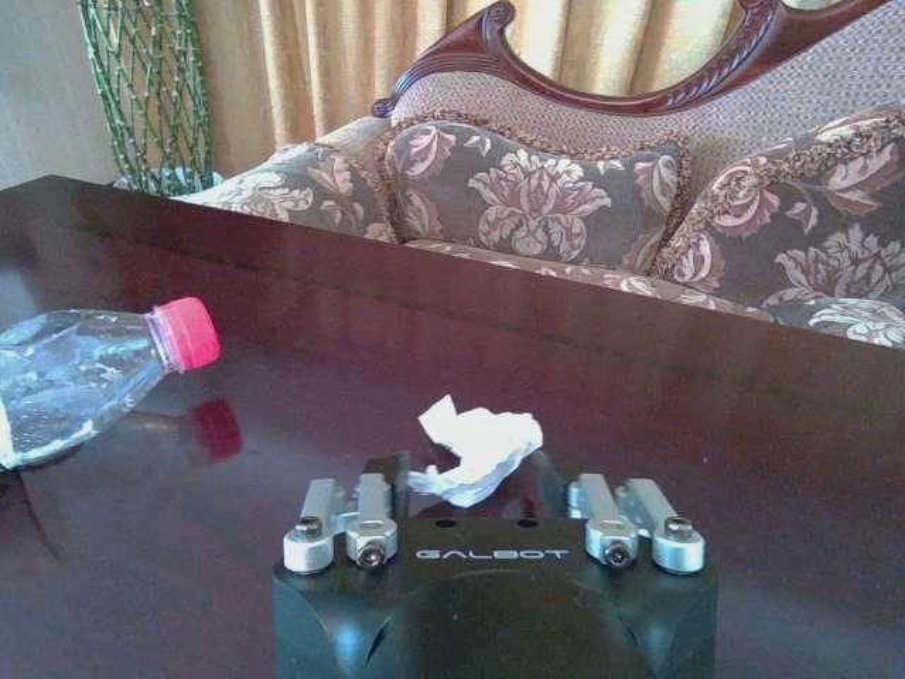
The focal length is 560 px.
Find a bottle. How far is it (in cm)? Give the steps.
Location: (77, 368)
Endpoints: (65, 311), (117, 416)
Size in pixels = √((117 - 65)² + (416 - 311)²) = 117 px
Real size ≈ 4.9 cm
Distance from the camera = focal length × real size / size in pixels = 560 × 4.9 / 117 = 23.5 cm
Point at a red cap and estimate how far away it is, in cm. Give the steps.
Location: (193, 343)
Endpoints: (179, 300), (200, 366)
Size in pixels = √((200 - 179)² + (366 - 300)²) = 69 px
Real size ≈ 3.2 cm
Distance from the camera = focal length × real size / size in pixels = 560 × 3.2 / 69 = 26.0 cm
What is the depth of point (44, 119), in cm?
215.7
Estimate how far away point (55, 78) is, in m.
2.161
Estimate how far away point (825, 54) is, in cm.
117.3
